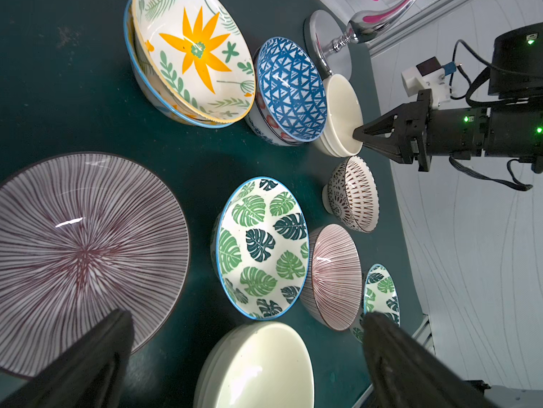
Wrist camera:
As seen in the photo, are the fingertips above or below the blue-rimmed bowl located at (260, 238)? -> below
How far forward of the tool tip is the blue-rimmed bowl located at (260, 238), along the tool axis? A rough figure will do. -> about 6 inches
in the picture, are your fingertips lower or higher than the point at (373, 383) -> higher
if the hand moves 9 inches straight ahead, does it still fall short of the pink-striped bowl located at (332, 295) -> no
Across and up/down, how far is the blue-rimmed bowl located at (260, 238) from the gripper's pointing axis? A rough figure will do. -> right by 1 inch / down by 3 inches
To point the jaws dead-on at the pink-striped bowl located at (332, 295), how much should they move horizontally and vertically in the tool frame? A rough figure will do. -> right by 4 inches / down by 7 inches
